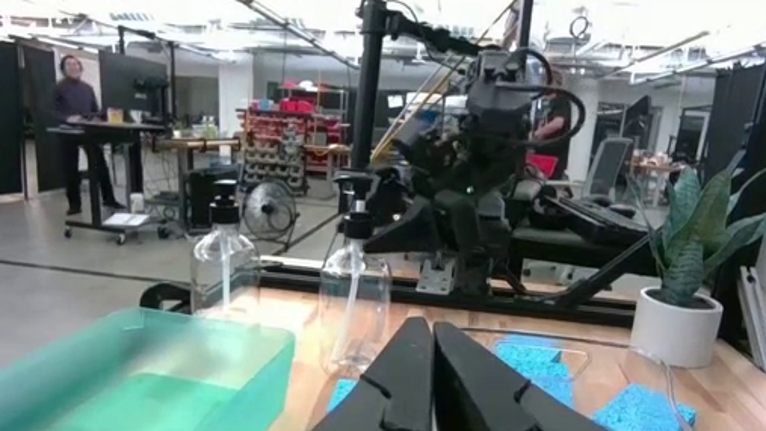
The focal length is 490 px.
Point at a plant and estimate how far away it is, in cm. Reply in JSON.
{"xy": [694, 242], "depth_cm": 59.8}
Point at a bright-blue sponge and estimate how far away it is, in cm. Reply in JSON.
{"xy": [636, 416], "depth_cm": 48.8}
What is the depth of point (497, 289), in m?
0.785
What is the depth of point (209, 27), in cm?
422.6
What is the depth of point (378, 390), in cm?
7.2
